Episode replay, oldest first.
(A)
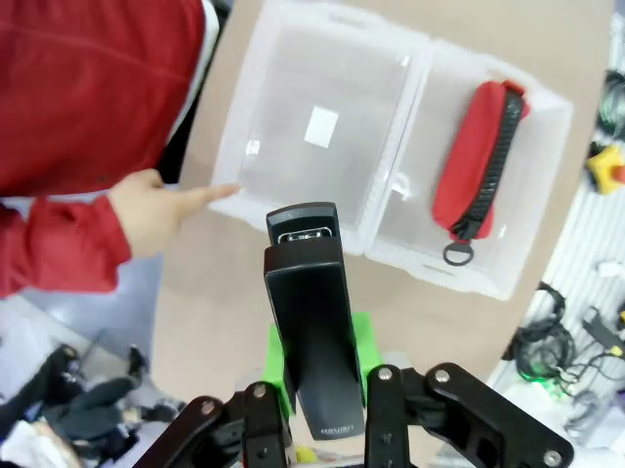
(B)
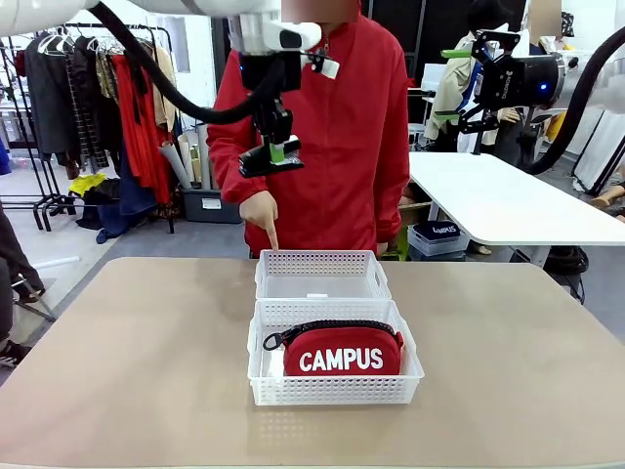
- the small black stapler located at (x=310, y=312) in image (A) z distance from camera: 0.121 m.
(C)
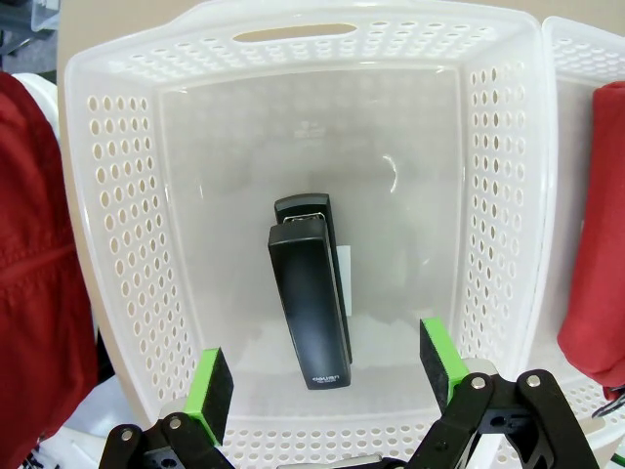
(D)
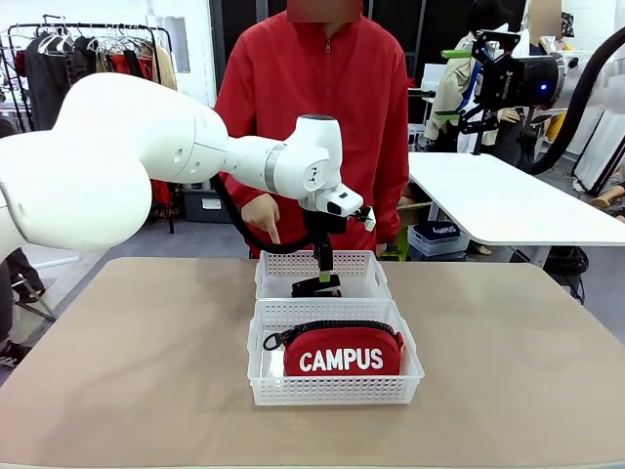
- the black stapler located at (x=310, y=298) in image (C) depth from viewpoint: 0.161 m.
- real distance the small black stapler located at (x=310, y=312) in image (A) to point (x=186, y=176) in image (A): 0.411 m.
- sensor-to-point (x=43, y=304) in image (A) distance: 1.524 m.
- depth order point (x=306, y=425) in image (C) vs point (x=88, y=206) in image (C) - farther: Point (x=306, y=425) in image (C).
